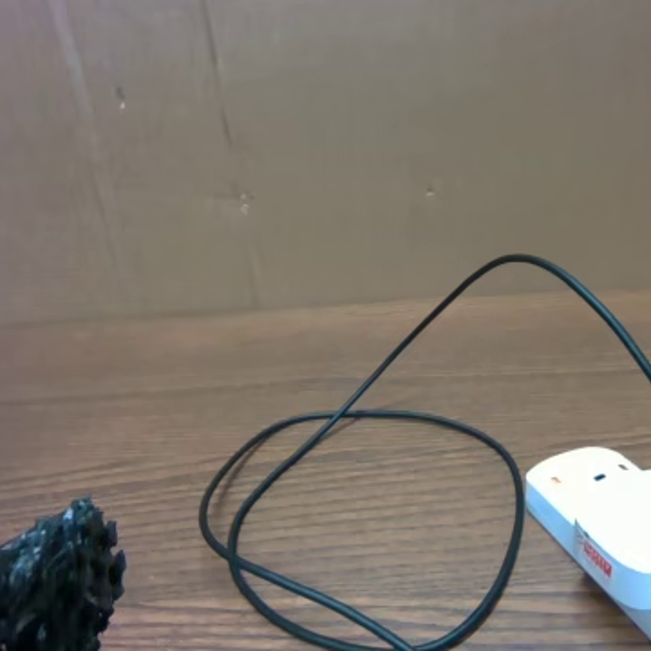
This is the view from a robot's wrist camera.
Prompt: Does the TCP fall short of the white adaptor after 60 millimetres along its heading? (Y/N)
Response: Y.

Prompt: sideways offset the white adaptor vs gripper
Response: Right 85 millimetres.

